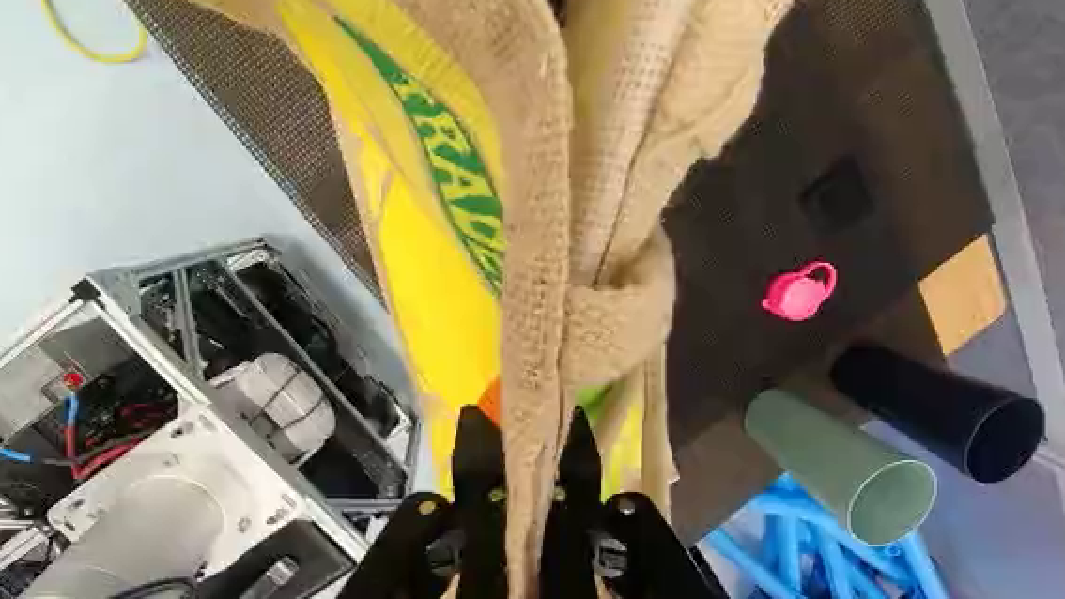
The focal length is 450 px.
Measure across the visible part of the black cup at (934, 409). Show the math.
Physical span ≈ 8.3 cm
Opposite edges: (921, 445), (949, 369)
Span in the image = sqrt((949 - 921)^2 + (445 - 369)^2) = 81 px
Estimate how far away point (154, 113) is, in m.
0.91
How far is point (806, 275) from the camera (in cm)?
51.6
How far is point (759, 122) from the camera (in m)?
0.47
